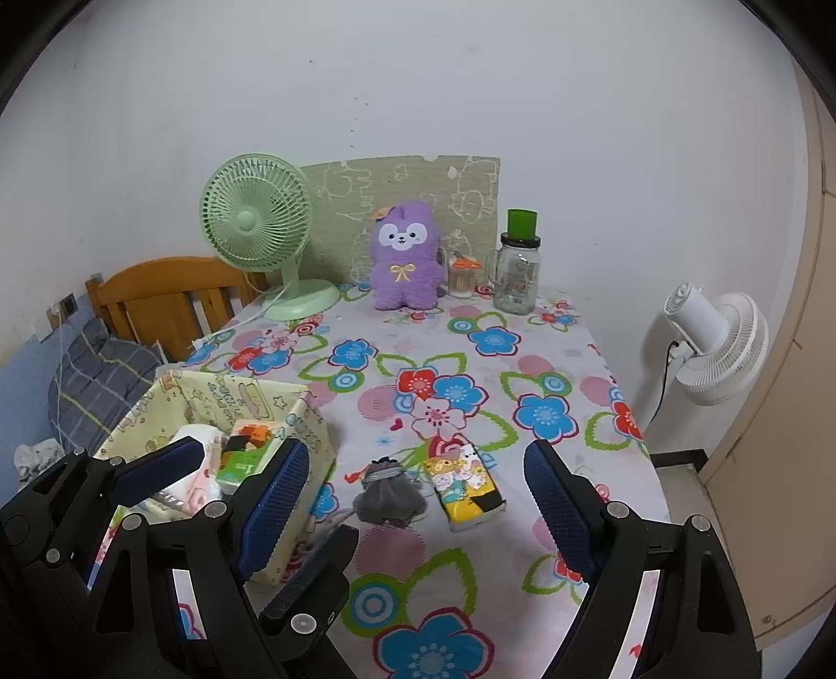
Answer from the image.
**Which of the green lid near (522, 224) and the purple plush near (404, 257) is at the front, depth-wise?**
green lid

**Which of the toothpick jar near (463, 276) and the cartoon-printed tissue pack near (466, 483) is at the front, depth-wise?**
cartoon-printed tissue pack

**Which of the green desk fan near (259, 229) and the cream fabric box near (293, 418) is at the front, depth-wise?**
cream fabric box

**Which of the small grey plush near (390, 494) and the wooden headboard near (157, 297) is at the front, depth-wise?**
small grey plush

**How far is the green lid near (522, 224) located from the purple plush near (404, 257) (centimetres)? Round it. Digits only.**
22

